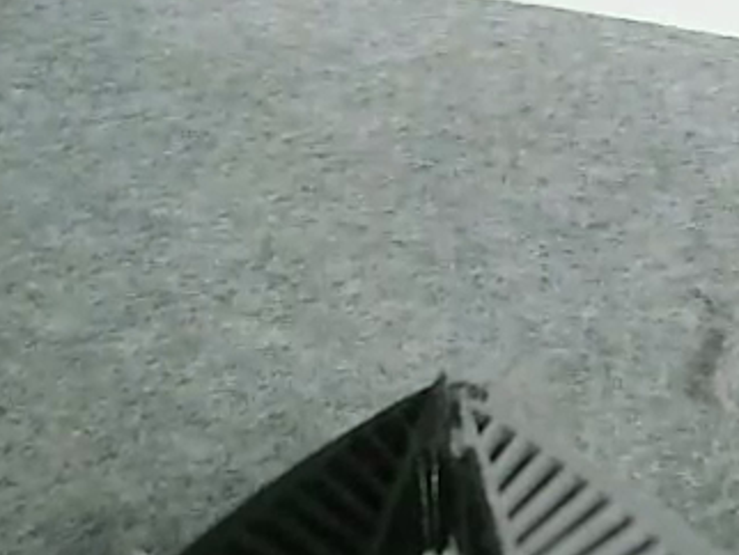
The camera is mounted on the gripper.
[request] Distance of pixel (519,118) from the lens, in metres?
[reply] 0.398m, roughly.
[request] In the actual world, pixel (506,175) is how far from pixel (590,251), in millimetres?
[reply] The distance is about 53mm.
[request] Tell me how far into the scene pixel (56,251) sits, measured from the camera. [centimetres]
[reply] Roughly 35.5cm from the viewpoint.
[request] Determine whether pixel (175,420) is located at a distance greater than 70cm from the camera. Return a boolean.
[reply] false
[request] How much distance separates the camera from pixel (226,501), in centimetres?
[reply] I'd say 26.3cm.
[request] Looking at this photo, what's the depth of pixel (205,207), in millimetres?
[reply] Pixel (205,207) sits about 368mm away.
